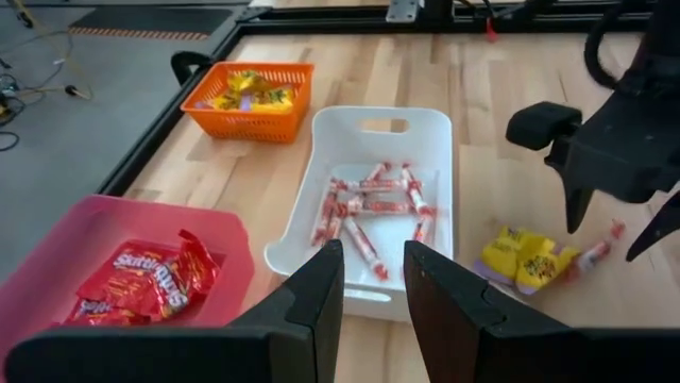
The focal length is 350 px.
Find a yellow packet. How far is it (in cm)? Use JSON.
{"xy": [546, 256], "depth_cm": 29.2}
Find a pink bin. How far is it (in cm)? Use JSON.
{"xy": [107, 219], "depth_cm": 35.5}
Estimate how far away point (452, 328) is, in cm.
7.0
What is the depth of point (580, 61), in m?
0.502
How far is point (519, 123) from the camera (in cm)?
29.3
